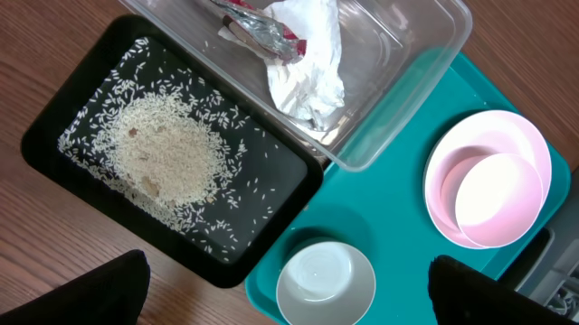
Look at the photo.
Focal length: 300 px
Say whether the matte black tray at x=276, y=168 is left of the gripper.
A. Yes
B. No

A. Yes

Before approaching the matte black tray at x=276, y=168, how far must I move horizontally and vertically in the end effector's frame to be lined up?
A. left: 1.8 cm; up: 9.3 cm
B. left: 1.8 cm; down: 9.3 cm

B. left: 1.8 cm; down: 9.3 cm

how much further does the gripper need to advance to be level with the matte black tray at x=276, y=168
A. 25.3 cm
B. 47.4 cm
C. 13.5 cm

A. 25.3 cm

